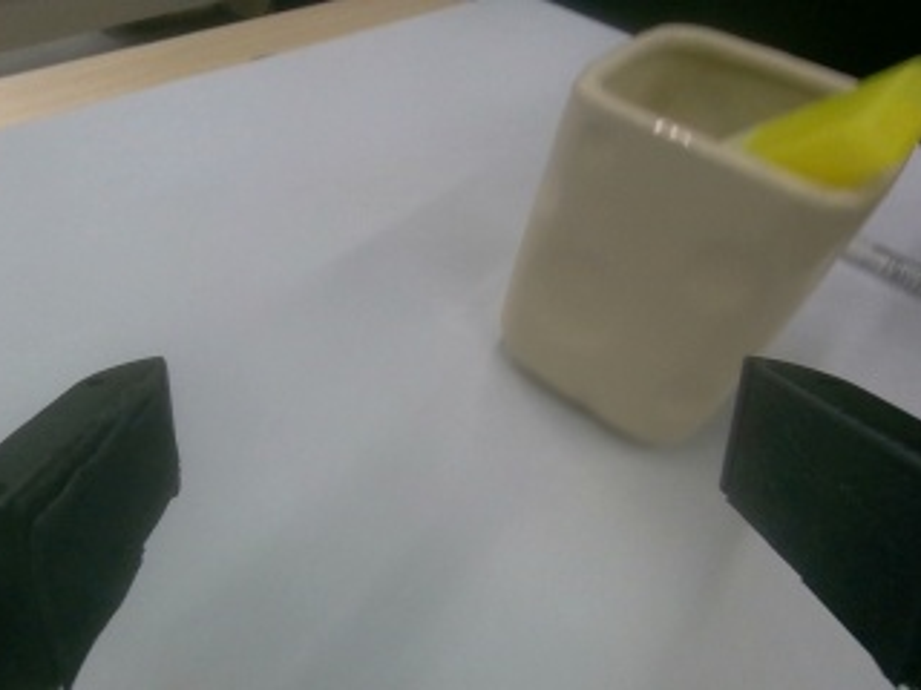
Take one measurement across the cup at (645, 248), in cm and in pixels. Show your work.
Actual size ≈ 12.9 cm
Opposite edges: (544, 384), (789, 58)
Size in pixels = √((789 - 544)² + (384 - 58)²) = 408 px
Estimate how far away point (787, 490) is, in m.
0.081
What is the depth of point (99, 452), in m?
0.069
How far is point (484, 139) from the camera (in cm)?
35.9
